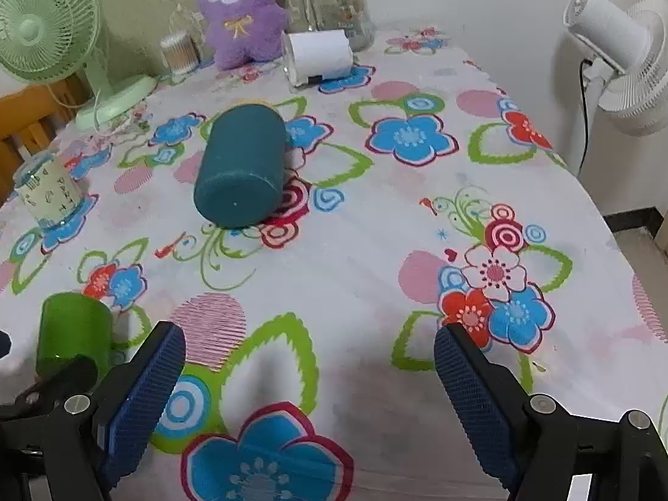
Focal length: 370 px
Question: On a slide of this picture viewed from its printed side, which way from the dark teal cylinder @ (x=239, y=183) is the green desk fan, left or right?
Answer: Left

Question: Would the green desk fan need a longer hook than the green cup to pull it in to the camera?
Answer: Yes

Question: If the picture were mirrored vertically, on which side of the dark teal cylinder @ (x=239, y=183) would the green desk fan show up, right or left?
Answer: Left

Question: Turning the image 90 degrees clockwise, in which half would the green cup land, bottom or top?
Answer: Top

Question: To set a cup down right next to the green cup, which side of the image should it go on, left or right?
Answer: Left

